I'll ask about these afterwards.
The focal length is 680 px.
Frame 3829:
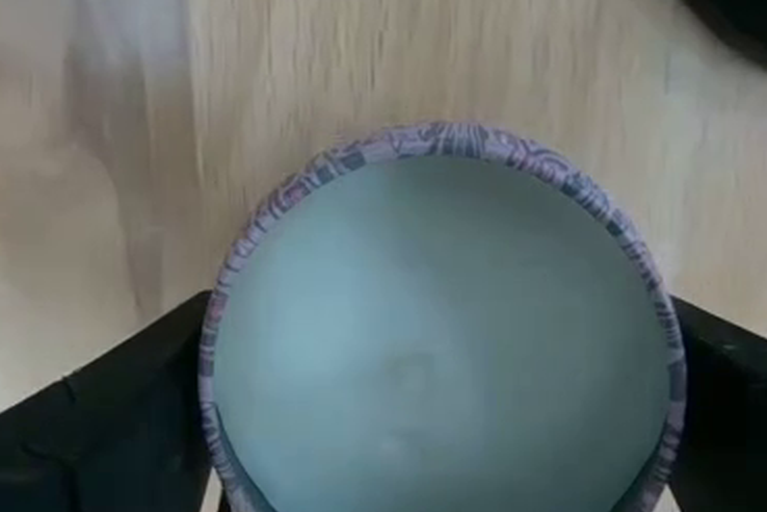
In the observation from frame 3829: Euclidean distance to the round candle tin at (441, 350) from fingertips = 1.6 cm
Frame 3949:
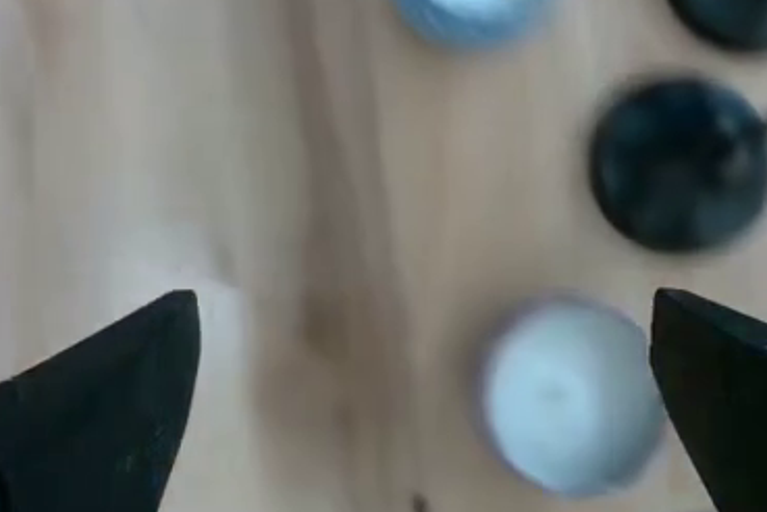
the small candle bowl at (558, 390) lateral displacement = right: 5.0 cm
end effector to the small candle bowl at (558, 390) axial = 9.6 cm
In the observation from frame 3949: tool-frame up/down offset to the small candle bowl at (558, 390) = down: 7.9 cm
